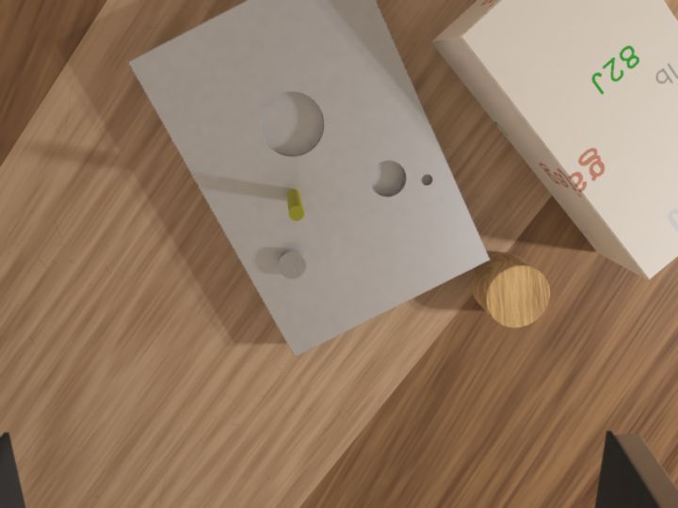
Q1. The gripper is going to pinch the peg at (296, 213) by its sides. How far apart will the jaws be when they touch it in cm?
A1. 0.7 cm

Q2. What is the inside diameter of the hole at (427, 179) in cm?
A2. 0.6 cm

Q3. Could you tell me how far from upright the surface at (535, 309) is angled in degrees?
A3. 90°

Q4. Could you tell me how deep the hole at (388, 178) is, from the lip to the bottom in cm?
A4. 0.8 cm

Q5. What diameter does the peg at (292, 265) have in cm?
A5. 1.5 cm

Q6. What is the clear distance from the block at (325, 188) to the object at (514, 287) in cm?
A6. 0.6 cm

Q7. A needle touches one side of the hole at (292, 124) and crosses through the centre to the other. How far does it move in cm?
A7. 3.4 cm

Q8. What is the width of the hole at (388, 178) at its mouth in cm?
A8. 2.0 cm

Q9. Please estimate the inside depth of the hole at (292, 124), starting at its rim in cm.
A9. 0.8 cm

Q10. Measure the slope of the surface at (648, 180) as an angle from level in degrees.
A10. 0°

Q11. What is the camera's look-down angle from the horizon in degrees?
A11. 74°

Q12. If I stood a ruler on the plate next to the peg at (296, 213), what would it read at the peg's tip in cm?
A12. 4.8 cm

